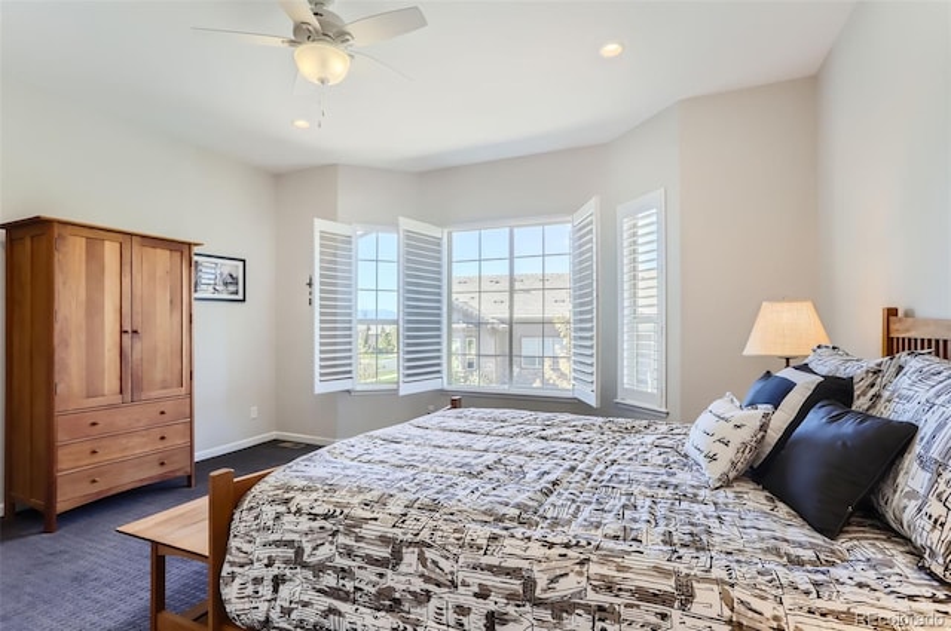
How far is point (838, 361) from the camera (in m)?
1.933
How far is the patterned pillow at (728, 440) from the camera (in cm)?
162.8
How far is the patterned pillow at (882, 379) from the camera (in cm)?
158.5
